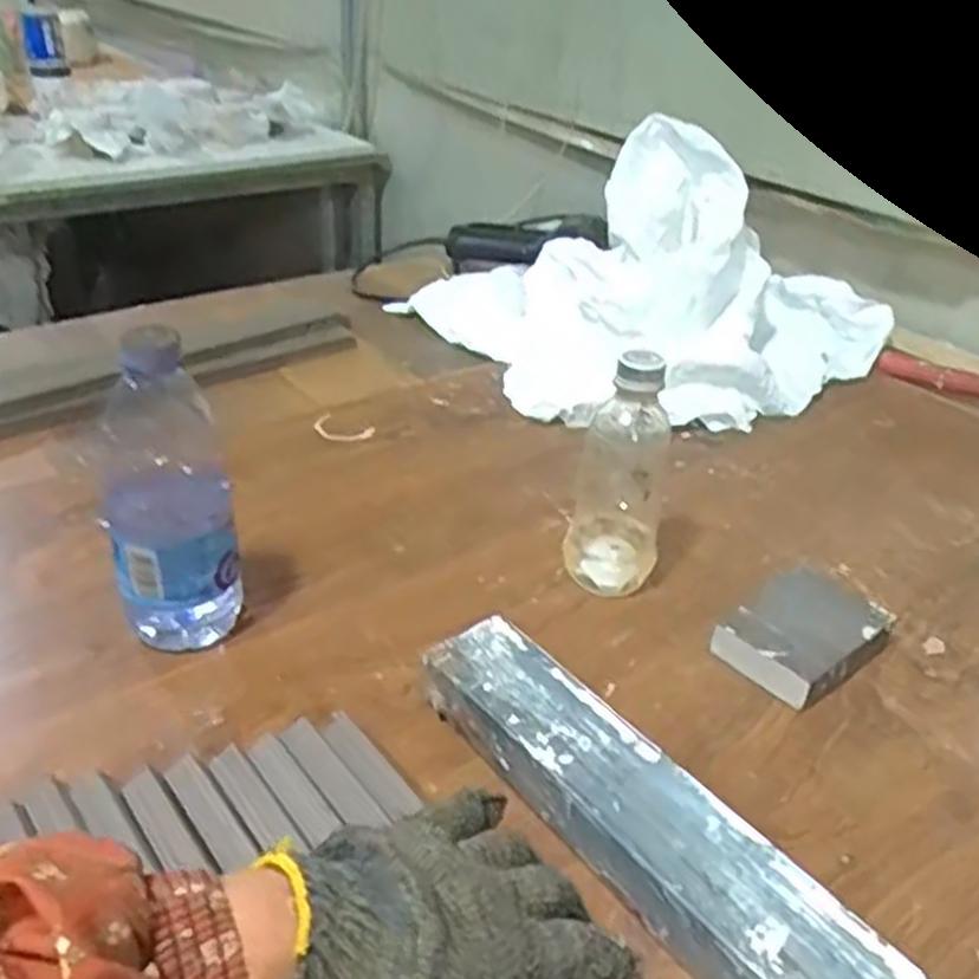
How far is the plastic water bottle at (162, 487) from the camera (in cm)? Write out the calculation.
Edges: (142, 325), (185, 652)
Physical span ~ 18.9 cm
Apparent span = sqrt((185 - 142)**2 + (652 - 325)**2) = 330 px
Focal length ~ 920 px
Distance from the camera = focal length * physical span / apparent span = 920 * 18.9 / 330 = 52.7 cm
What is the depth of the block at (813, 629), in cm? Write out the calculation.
Edges: (741, 604), (849, 676)
Physical span ~ 8.2 cm
Apparent span = sqrt((849 - 741)**2 + (676 - 604)**2) = 130 px
Distance from the camera = focal length * physical span / apparent span = 920 * 8.2 / 130 = 58.0 cm
